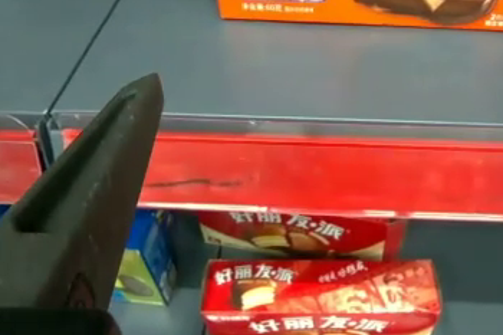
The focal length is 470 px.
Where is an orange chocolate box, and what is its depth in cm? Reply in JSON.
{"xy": [328, 305], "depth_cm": 50.6}
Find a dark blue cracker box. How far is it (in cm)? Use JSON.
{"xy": [145, 281], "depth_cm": 58.8}
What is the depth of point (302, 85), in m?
0.255
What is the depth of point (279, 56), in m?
0.275
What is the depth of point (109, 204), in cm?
9.0
